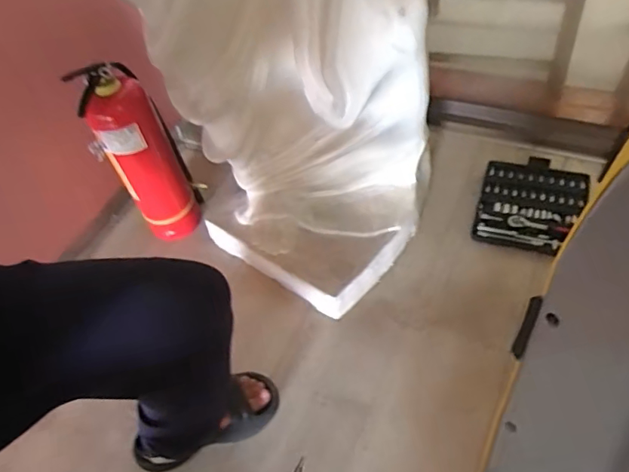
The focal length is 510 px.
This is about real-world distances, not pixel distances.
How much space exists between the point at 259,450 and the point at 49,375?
0.49 metres

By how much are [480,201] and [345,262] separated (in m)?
0.36

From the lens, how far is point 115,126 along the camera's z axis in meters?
0.97

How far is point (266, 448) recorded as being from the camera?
0.92 metres

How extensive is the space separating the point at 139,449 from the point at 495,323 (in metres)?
0.67

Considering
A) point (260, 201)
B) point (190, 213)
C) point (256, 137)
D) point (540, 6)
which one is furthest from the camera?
point (540, 6)

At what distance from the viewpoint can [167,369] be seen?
1.957ft

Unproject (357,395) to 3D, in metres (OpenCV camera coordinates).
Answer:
(0.079, 0.296, 0.948)

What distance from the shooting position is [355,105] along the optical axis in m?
0.80

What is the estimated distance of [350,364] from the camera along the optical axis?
0.98 metres

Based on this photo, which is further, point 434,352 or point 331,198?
point 331,198

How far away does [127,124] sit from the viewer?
3.231 ft

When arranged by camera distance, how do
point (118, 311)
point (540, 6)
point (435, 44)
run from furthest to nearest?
point (435, 44) > point (540, 6) > point (118, 311)

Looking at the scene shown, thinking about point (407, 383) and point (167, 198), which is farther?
point (167, 198)

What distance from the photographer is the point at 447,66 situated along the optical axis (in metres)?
1.40

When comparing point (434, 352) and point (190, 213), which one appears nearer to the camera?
point (434, 352)

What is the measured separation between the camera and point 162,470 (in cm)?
90.3

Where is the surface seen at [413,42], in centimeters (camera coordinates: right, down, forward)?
(13.5, -26.3, 69.6)

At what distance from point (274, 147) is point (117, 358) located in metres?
0.53

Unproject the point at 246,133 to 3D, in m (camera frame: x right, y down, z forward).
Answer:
(-0.119, -0.182, 0.903)

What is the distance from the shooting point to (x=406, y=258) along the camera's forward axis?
43.39 inches

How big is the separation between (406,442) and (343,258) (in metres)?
0.36

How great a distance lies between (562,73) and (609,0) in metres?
0.45
